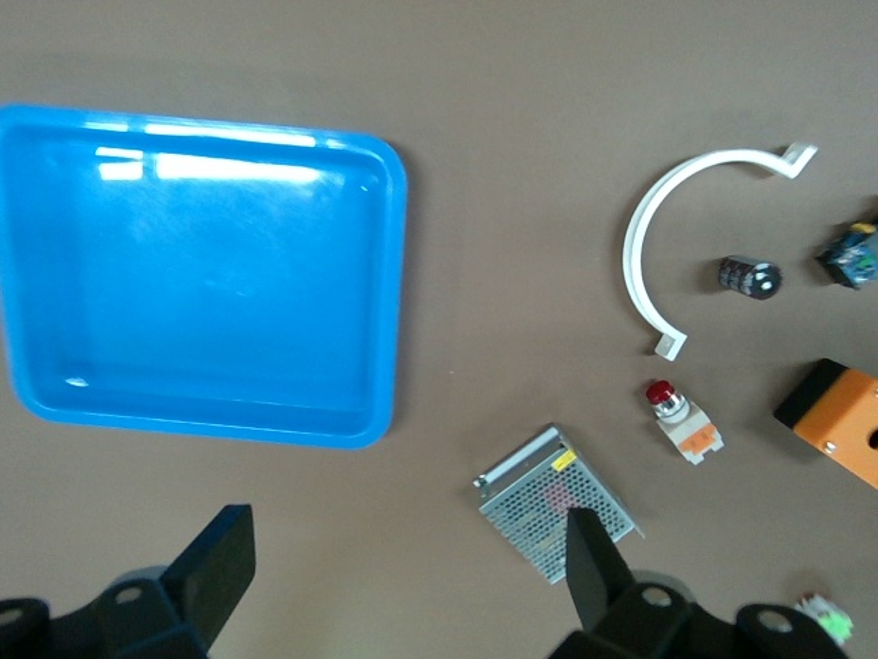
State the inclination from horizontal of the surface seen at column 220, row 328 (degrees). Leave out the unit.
0
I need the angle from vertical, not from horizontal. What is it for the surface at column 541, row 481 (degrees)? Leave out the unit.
88
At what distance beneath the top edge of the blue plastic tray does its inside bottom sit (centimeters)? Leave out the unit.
3
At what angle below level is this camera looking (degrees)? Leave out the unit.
75
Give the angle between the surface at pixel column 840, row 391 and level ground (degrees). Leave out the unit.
85
